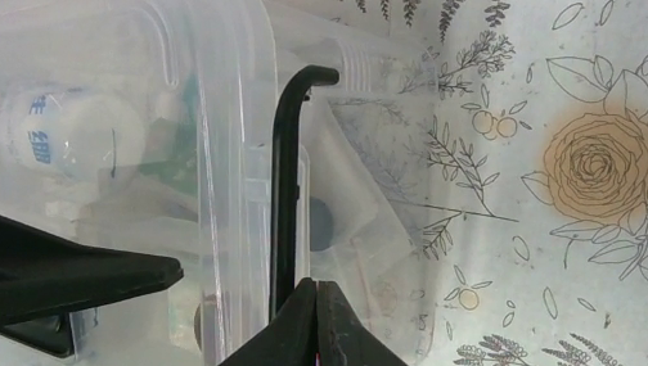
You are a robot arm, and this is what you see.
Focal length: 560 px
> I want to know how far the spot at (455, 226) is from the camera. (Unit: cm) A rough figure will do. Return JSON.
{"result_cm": 24}
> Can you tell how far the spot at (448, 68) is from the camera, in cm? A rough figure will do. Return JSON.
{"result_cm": 24}
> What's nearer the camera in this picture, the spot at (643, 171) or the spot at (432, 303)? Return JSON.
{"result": "spot at (643, 171)"}
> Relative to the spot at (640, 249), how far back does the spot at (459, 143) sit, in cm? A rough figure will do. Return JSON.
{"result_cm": 4}
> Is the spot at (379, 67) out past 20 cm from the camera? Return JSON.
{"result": true}
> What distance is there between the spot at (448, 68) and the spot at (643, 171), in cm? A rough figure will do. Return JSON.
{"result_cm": 9}
